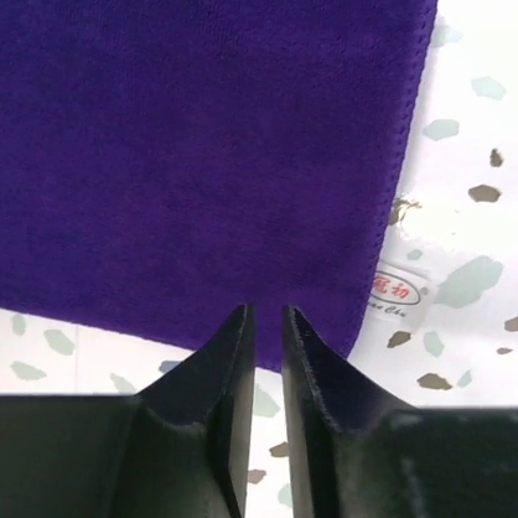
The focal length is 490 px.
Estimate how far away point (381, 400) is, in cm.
7.7
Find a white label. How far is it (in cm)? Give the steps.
Location: (403, 294)
Opposite edges: (373, 286), (427, 309)
Size in the image = sqrt((427 - 373)^2 + (309 - 286)^2) = 59 px
Real size ≈ 2.3 cm
Depth = focal length * real size / size in the image = 490 * 2.3 / 59 = 19.1 cm
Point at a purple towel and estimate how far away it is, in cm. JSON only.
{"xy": [139, 144], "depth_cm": 17.3}
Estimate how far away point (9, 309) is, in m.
0.215
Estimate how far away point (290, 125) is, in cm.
16.4
